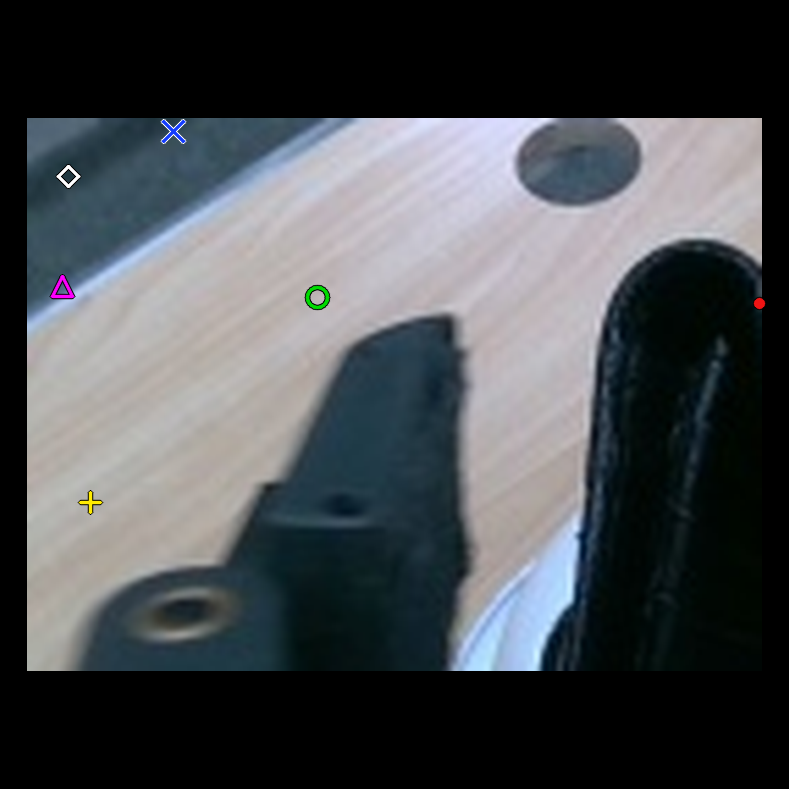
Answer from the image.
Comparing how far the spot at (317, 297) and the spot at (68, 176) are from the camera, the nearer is the spot at (317, 297).
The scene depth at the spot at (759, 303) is 5 inches.
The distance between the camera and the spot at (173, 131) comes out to 55 inches.
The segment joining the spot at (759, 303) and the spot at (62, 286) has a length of 49 inches.
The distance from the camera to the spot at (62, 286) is 52 inches.
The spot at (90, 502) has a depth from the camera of 16 inches.
